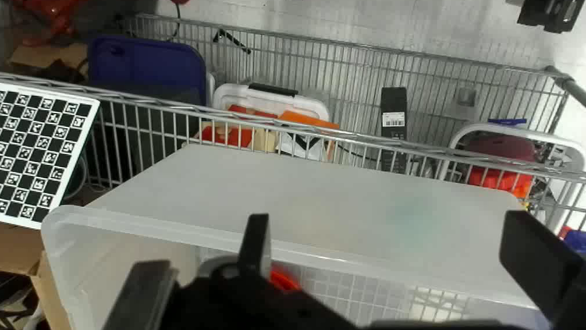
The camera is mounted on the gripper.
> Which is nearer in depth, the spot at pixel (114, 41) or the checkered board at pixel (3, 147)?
It looks like the checkered board at pixel (3, 147) is nearer.
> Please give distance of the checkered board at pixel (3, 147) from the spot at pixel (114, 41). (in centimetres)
Around 49.3 centimetres, point to point.
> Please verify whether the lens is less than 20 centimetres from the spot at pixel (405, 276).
Nope
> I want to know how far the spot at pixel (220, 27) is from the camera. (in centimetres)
Approximately 109.7 centimetres.
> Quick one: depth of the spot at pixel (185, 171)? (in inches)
20.7 inches.
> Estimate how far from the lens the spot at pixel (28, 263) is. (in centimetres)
Roughly 53.8 centimetres from the viewpoint.
